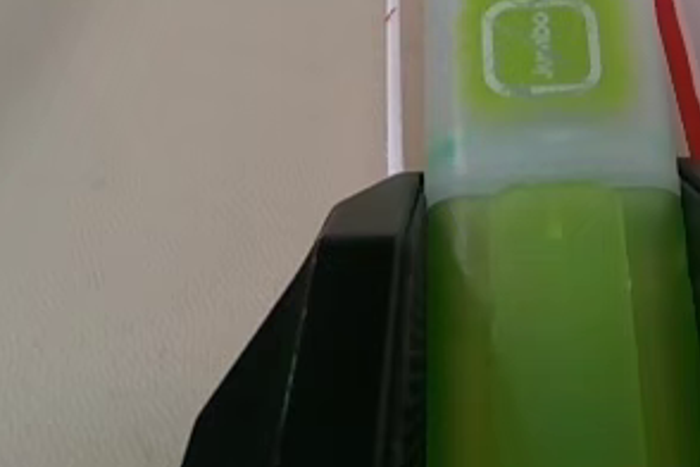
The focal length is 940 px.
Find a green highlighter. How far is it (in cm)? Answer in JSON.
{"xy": [567, 418], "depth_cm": 7.9}
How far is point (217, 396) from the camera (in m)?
0.07
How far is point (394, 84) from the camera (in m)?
0.14
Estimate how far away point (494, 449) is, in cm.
7.9
